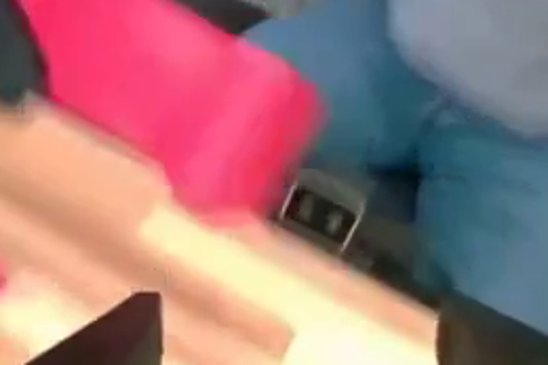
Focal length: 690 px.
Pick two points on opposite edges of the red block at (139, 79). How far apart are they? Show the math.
Real size ≈ 6.0 cm
Edges: (26, 14), (291, 166)
Apparent size = √((291 - 26)² + (166 - 14)²) = 305 px
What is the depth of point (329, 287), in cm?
40.9
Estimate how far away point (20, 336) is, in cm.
34.7
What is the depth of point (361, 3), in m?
0.934
